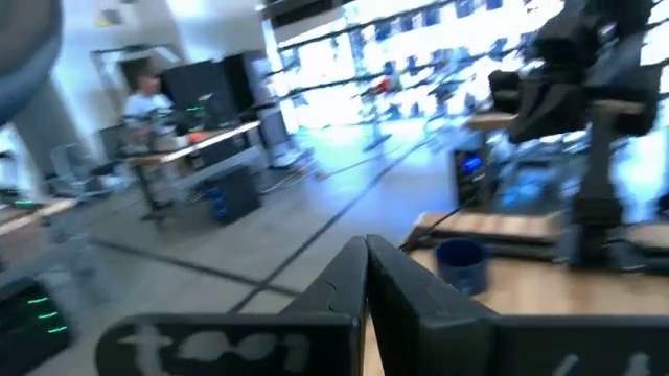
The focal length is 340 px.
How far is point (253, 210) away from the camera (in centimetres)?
393.4

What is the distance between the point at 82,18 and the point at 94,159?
1.826 m

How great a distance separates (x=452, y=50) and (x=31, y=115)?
17.733 feet

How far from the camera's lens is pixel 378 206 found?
131.55 inches

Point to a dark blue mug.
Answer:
(461,264)

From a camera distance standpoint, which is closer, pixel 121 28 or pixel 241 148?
pixel 241 148

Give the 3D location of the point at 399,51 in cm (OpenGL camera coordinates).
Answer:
(90.1, 201.1, -483.3)

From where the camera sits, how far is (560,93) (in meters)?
0.369

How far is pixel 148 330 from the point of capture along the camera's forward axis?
1.33 inches

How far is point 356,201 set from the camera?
3571 millimetres

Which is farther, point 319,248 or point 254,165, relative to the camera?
point 254,165

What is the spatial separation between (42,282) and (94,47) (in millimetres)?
3562

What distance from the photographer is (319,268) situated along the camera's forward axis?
2536 millimetres

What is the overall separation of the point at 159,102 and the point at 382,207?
9.340ft

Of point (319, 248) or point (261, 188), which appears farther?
point (261, 188)

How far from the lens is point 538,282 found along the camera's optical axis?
646 millimetres

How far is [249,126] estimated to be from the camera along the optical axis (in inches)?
170.92

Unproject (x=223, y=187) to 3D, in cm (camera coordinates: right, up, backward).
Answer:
(-121.9, 4.8, -362.7)
